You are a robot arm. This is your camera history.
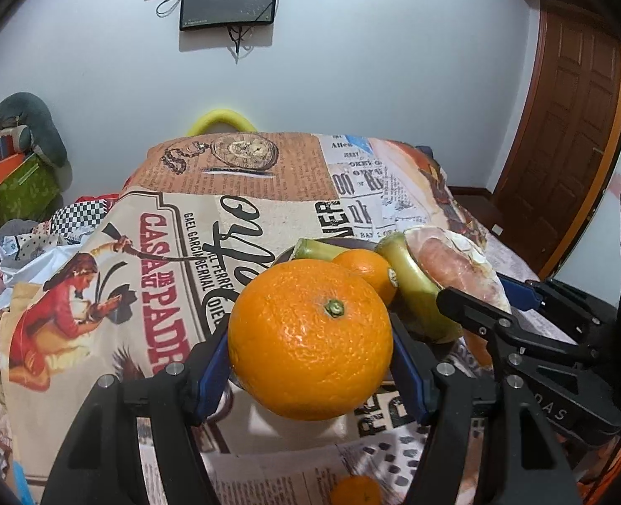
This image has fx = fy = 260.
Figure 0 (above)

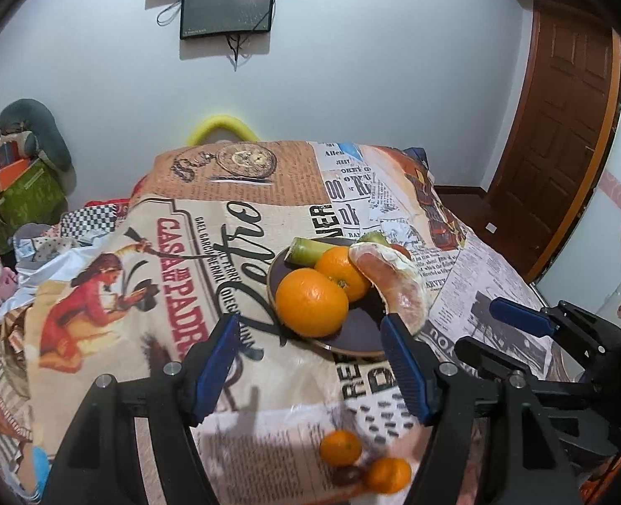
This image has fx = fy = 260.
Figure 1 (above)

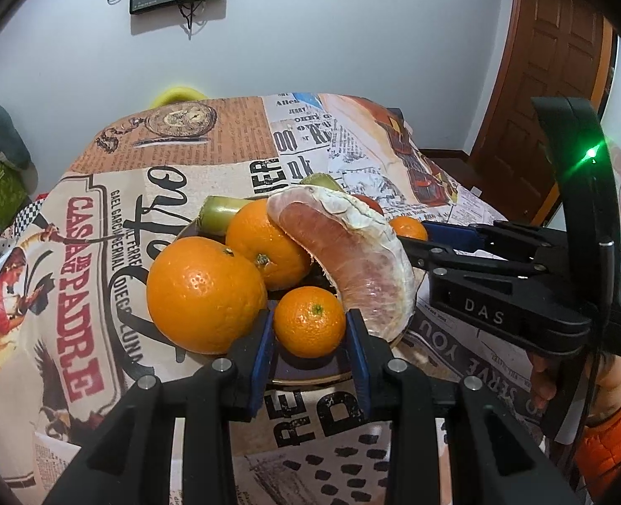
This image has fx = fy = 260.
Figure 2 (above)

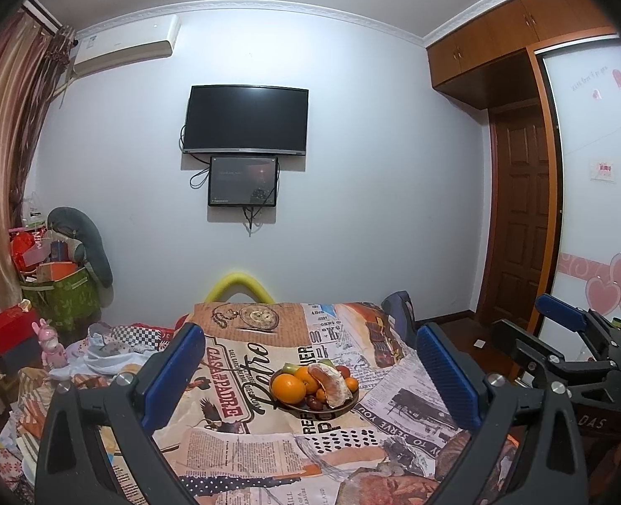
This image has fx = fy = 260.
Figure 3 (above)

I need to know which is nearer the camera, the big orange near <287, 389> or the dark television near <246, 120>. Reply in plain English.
The big orange is nearer the lens.
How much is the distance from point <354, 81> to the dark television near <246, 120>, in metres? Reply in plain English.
Straight line: 0.803 meters.
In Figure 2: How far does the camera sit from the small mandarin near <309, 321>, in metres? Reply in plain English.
About 0.103 meters.
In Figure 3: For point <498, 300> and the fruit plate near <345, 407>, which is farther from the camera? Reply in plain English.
Looks like point <498, 300>.
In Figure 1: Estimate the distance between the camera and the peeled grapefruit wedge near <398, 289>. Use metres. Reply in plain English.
Around 0.235 meters.
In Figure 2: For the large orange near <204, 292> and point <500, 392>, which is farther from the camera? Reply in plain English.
Point <500, 392> lies farther out.
